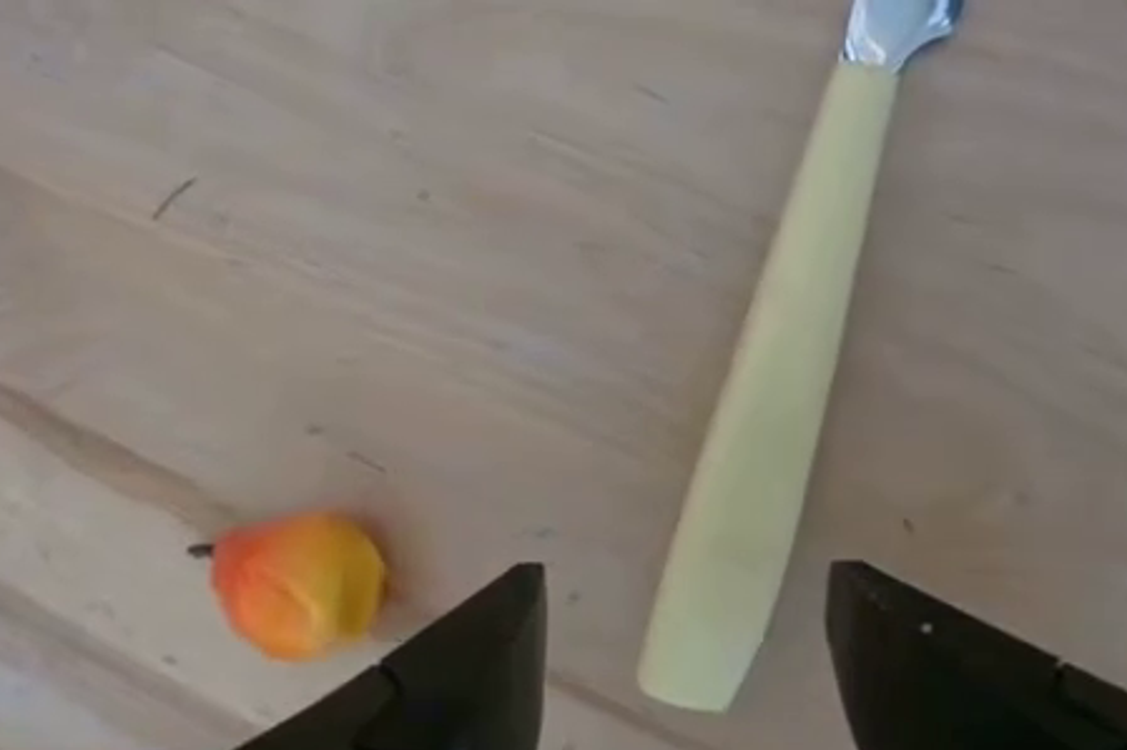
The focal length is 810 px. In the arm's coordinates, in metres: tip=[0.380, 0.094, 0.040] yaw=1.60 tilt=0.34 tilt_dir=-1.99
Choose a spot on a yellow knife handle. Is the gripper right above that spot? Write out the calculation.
Yellow knife handle: at (766, 452)
Spot straight below the gripper: (723, 526)
Error right in the picture ≈ 0.006 m
Error up in the picture ≈ 0.013 m
Picture right, in the arm's axes = (cos(yaw), sin(yaw)) = (cos(1.60), sin(1.60)) = (-0.029, 1.000)
Picture up, in the arm's axes = (-sin(yaw), cos(yaw)) = (-1.000, -0.029)
Move = error right × picture right + error up × picture up = 0.006 × (-0.029, 1.000) + 0.013 × (-1.000, -0.029) = (-0.013, 0.006) m
Target = tip + move = (0.380, 0.094) + (-0.013, 0.006) = (0.367, 0.100) m
Length of the move = √((-0.013)² + 0.006²) = 0.014 m
Lined up (within 0.02 m)? 0.014 < 0.02, so yes
